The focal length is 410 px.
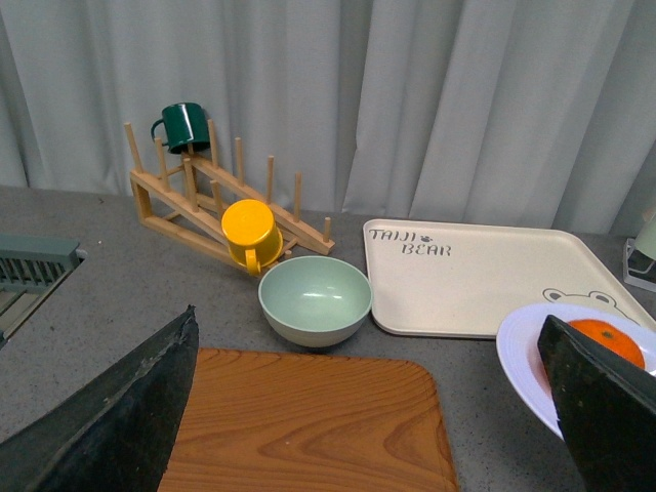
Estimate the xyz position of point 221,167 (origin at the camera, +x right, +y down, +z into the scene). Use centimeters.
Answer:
(-18.8, -15.1, 72.8)

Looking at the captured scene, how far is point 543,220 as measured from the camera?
0.76 meters

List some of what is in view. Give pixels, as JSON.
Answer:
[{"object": "plate", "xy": [523, 354]}]

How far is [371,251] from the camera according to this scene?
67.0 cm

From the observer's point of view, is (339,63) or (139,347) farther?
(339,63)

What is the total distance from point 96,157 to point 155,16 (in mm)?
275

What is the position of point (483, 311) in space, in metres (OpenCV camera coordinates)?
(0.214, 0.081, 0.562)

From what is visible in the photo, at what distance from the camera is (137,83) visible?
674mm

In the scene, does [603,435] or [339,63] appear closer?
[603,435]

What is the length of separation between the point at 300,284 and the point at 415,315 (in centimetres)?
15.8

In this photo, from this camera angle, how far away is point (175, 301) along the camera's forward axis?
0.54 metres

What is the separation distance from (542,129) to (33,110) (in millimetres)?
855

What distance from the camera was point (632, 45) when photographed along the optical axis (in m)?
0.61

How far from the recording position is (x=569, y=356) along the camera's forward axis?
8.8cm

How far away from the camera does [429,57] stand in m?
0.63

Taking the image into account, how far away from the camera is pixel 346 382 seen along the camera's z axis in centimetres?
43.7

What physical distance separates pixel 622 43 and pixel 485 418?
599 millimetres
